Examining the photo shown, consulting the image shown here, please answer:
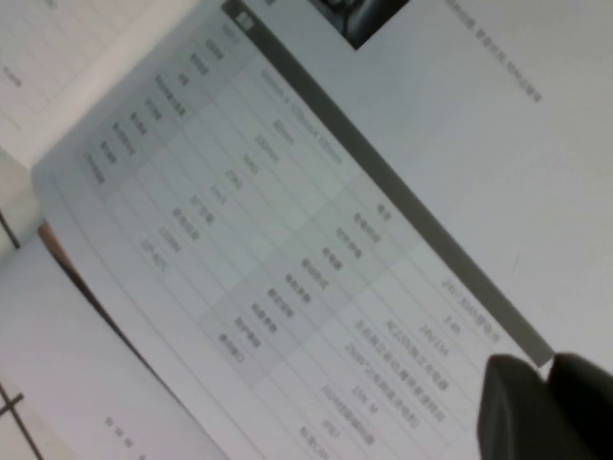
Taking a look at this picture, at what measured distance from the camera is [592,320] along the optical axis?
7.94 inches

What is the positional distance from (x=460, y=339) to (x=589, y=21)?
4.77 inches

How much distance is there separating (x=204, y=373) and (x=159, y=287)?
38 millimetres

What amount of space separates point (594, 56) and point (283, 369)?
0.16m

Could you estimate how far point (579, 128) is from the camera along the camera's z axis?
0.20 meters

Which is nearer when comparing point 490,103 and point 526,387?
point 526,387

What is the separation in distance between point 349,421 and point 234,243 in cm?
7.9

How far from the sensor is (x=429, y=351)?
0.21 m

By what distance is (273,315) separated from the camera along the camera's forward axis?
0.22 meters

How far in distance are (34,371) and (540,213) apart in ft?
0.68

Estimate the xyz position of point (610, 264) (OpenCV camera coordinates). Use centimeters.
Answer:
(10.5, 0.8, 20.2)

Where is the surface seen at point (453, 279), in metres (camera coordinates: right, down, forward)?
(0.053, 0.013, 0.207)

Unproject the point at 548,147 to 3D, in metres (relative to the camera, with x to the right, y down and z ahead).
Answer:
(0.085, -0.033, 0.205)

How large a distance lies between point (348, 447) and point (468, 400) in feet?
0.15

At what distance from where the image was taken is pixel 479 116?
0.686ft

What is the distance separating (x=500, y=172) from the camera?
20.7cm

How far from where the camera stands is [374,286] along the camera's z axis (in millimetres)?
212

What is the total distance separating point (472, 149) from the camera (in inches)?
8.22

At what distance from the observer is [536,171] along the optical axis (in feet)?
0.67

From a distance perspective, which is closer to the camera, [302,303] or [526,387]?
[526,387]
